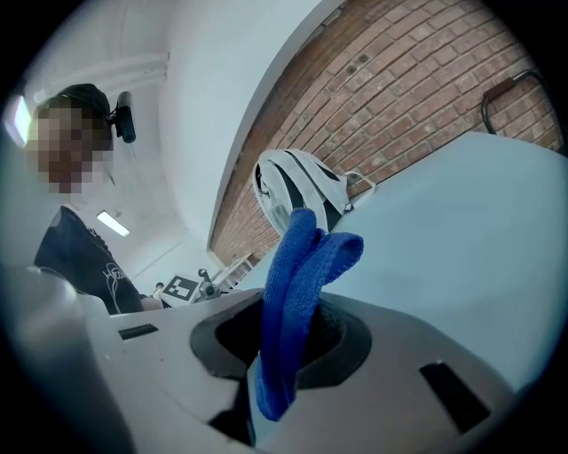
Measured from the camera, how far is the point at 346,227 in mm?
416

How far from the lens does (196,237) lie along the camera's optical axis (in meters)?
3.24

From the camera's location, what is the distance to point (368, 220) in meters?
0.35

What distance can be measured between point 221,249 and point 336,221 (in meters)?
2.92

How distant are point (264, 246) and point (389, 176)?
50.22 inches

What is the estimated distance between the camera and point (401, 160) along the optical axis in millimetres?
406

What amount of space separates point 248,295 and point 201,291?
0.617 ft

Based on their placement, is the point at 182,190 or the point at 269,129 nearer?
the point at 269,129

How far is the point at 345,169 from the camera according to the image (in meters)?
0.57

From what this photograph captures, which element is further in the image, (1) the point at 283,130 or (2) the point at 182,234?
(2) the point at 182,234

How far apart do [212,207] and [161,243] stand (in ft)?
10.36

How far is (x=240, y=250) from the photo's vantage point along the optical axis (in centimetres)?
204.8

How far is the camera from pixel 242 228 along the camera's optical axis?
1553mm

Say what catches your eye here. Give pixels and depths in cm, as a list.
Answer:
- cloth [296,285]: 8.3 cm

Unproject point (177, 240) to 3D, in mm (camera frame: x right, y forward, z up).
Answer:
(-3010, 3219, -485)

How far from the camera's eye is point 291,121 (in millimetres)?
579

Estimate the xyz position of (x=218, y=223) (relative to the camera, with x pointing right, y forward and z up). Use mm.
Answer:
(-1015, 1969, 11)

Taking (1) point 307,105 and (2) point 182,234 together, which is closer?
(1) point 307,105
